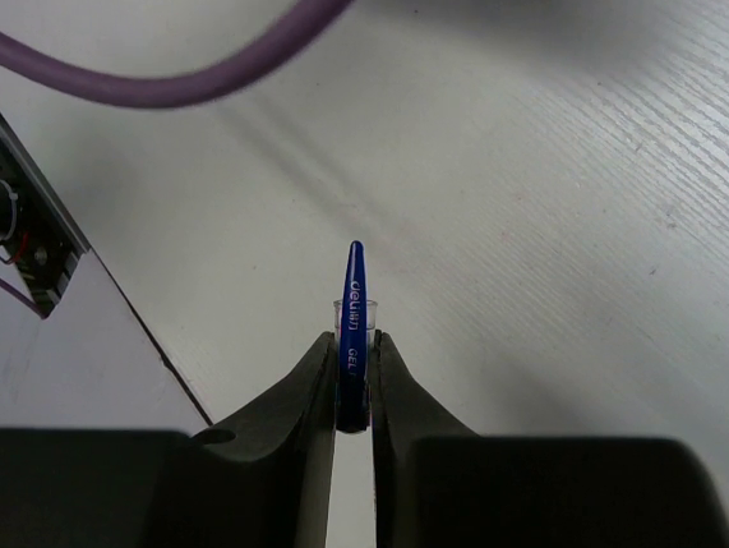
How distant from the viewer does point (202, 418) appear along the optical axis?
1.385ft

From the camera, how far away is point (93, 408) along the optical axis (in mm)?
517

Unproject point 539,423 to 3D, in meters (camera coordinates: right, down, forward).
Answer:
(0.097, 0.083, 0.272)

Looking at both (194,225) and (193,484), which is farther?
(194,225)

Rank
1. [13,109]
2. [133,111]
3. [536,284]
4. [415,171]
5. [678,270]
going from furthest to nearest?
[13,109], [133,111], [415,171], [536,284], [678,270]

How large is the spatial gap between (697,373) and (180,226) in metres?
0.381

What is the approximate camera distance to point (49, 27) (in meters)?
0.521

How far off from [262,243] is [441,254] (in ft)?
0.478

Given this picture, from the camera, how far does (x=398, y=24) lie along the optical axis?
30.6cm

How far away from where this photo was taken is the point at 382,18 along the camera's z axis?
31.3 centimetres

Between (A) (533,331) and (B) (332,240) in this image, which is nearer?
(A) (533,331)

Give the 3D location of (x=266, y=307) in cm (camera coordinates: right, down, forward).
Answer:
(-7.4, 2.5, 37.9)

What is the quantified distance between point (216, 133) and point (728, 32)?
331 millimetres

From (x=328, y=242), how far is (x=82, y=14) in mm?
363

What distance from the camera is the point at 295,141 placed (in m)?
0.356

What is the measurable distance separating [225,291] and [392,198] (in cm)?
16.7

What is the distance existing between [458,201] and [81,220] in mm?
406

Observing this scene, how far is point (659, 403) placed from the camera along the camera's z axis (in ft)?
0.785

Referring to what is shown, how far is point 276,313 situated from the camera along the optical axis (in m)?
0.373

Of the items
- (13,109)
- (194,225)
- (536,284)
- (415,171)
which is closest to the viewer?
(536,284)

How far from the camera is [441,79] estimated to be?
0.964 ft

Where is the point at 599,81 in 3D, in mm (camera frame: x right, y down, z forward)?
(117, -96, 248)

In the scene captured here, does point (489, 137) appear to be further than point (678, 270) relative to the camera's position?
Yes
